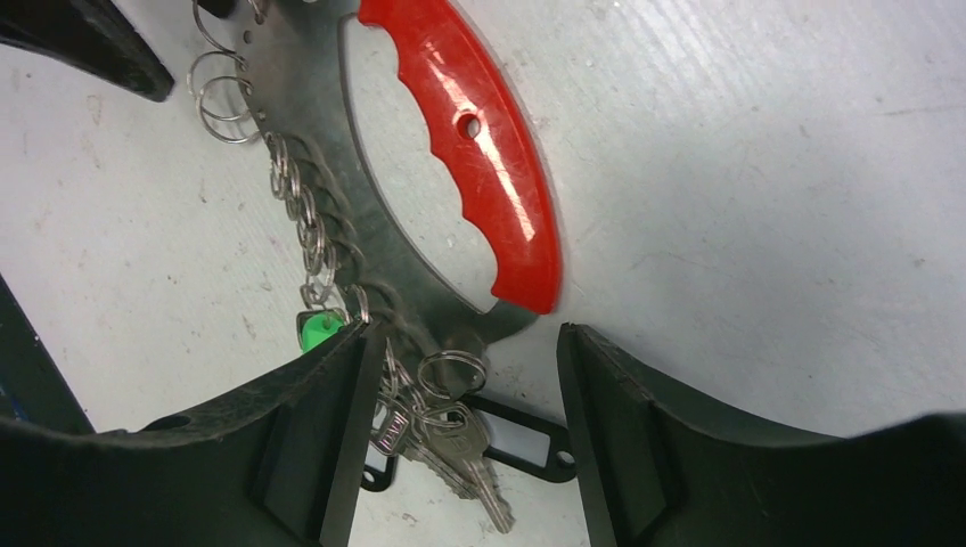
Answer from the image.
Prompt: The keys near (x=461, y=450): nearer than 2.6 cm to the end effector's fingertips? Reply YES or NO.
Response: NO

